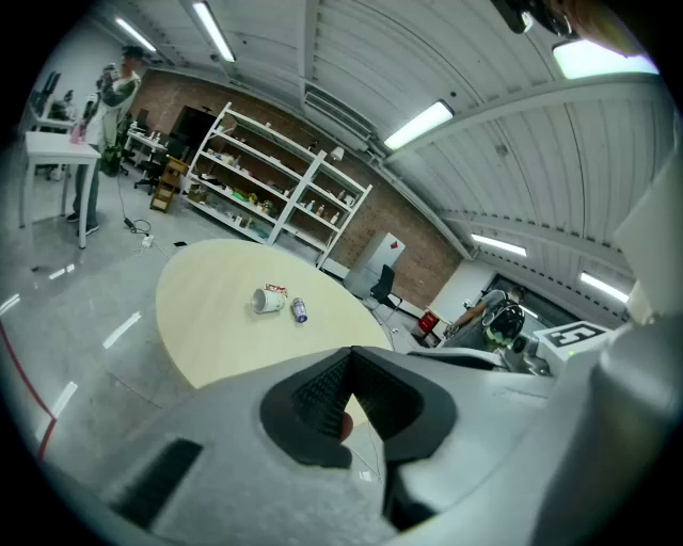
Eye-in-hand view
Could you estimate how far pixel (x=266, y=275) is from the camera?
About 0.66 m
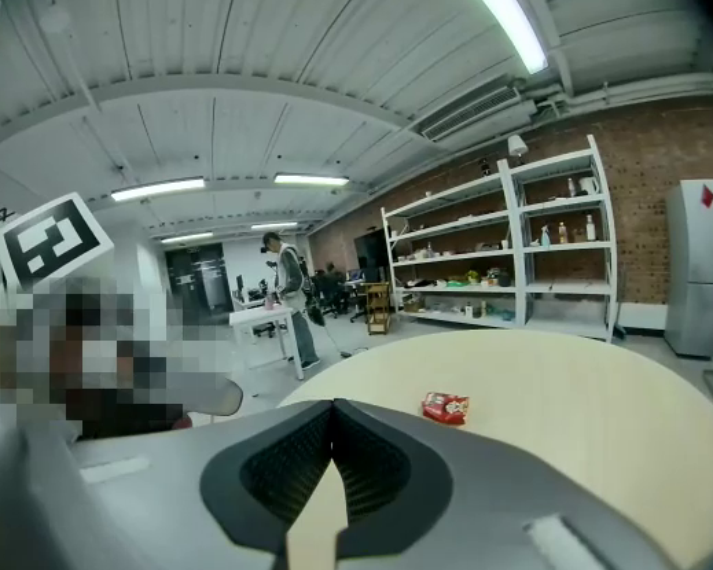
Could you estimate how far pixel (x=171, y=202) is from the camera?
About 2.85 m
